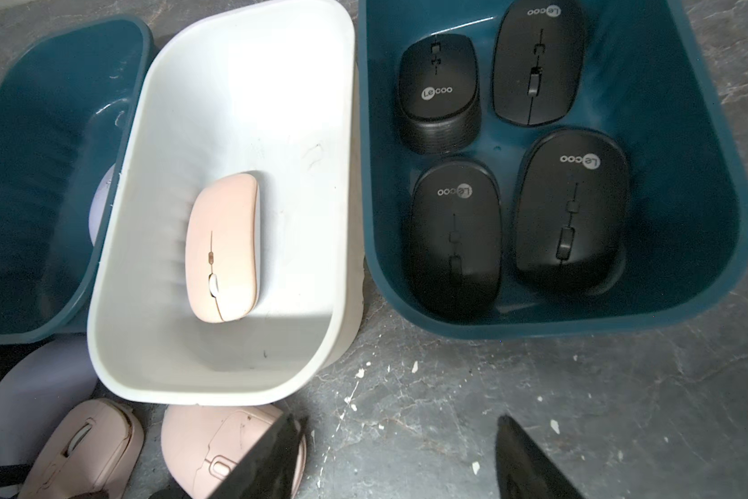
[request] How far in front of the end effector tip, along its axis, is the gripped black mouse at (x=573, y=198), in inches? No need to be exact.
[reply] 4
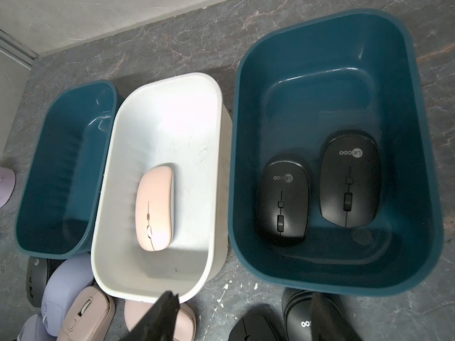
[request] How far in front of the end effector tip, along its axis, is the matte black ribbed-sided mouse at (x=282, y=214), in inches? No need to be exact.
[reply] 5
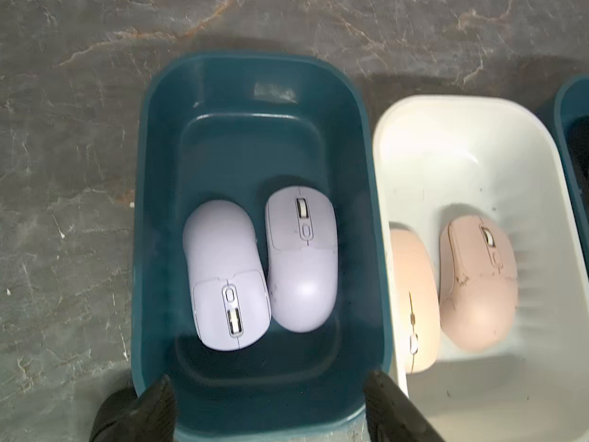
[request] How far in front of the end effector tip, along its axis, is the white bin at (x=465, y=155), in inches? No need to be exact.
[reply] 9
